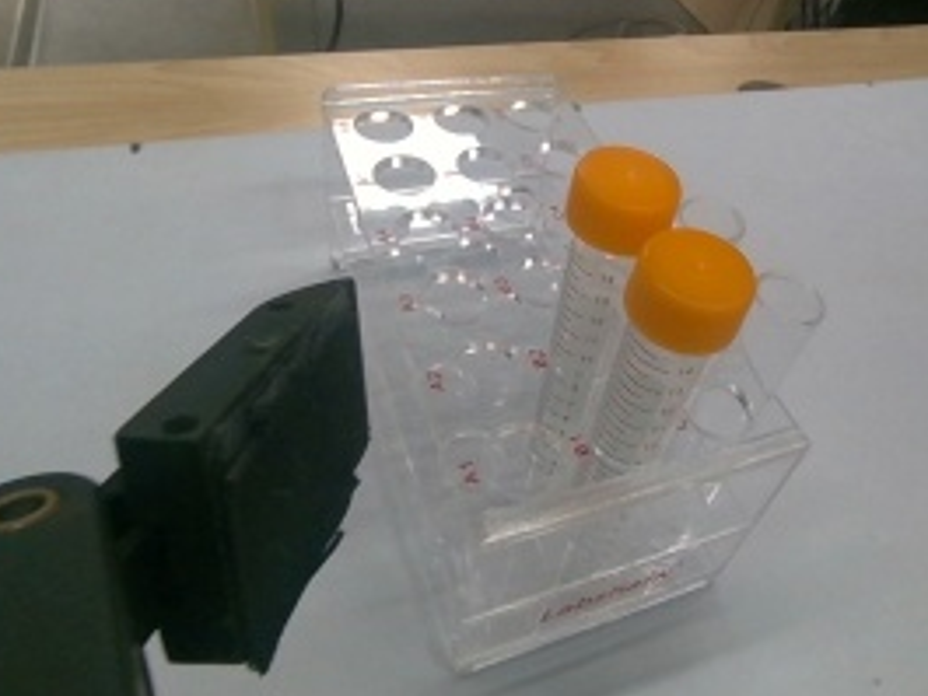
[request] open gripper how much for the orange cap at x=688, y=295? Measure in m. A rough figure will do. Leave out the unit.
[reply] 0.02
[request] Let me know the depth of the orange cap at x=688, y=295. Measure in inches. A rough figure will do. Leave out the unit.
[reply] 5
